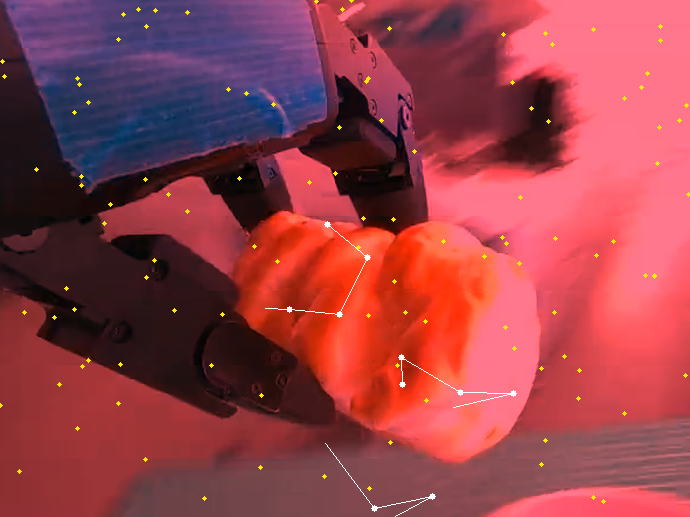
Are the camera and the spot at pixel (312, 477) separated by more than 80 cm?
no
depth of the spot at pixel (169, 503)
39.0 cm
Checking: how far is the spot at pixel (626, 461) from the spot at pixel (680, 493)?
4.3 cm
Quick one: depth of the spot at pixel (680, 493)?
38.4 cm
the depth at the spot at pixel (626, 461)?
42.1 cm
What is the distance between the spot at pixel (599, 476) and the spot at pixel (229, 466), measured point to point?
33.5 cm
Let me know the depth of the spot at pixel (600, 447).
43.7 cm
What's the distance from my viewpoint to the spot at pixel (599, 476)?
40.3 cm
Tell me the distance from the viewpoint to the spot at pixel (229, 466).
43.2 cm
